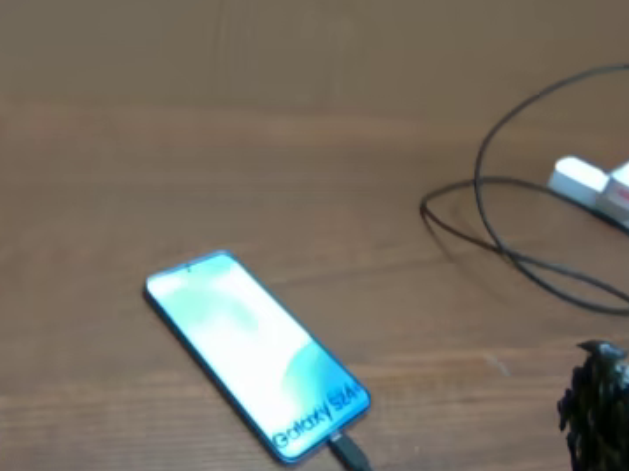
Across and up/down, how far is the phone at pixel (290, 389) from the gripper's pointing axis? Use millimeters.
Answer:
Right 19mm; down 188mm.
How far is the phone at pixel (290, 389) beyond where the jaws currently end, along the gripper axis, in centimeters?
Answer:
18.4cm.
